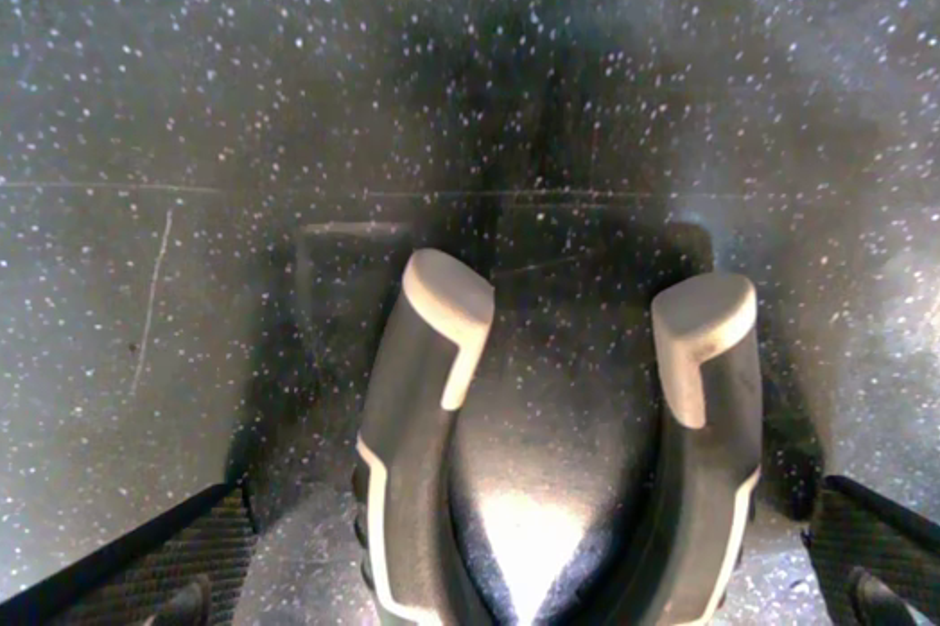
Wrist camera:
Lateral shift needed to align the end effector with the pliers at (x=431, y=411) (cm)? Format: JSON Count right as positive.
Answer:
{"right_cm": -1.0}
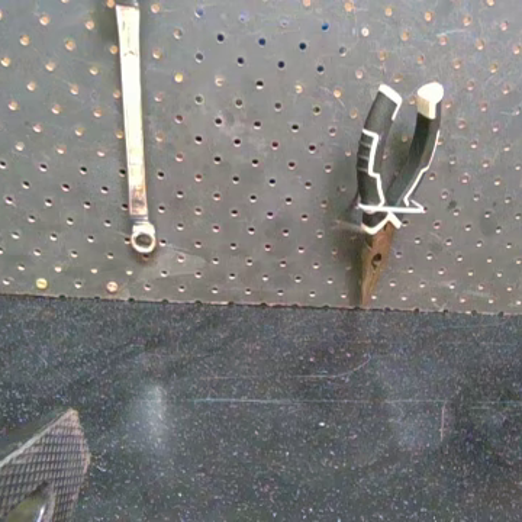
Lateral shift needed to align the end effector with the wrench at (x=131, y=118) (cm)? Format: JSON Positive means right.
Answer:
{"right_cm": -12.7}
